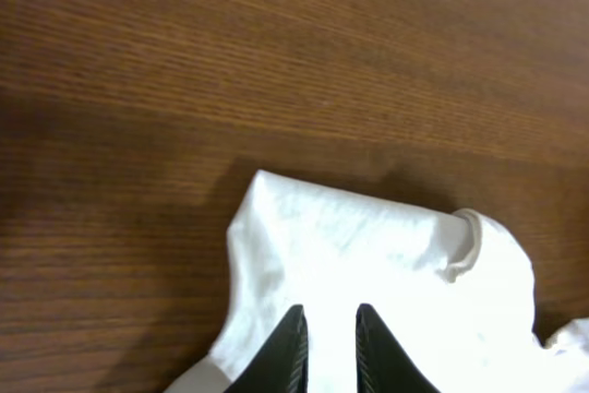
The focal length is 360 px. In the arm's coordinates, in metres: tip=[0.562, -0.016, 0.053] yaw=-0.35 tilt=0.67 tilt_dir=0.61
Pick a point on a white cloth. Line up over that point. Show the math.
White cloth: at (335, 249)
Where the gripper would land: (280, 290)
Error right in the image ≈ 0.022 m
Error up in the image ≈ 0.015 m
Image right, in the arm's axes = (cos(yaw), sin(yaw)) = (cos(-0.35), sin(-0.35)) = (0.939, -0.343)
Image up, in the arm's axes = (-sin(yaw), cos(yaw)) = (0.343, 0.939)
Move = error right * image right + error up * image up = 0.022 * (0.939, -0.343) + 0.015 * (0.343, 0.939) = (0.026, 0.007) m
Target = tip + move = (0.562, -0.016) + (0.026, 0.007) = (0.588, -0.009) m
Length of the move = sqrt(0.026^2 + 0.007^2) = 0.027 m
Lined up before the move (within 0.02 m)? 0.027 >= 0.02, so no
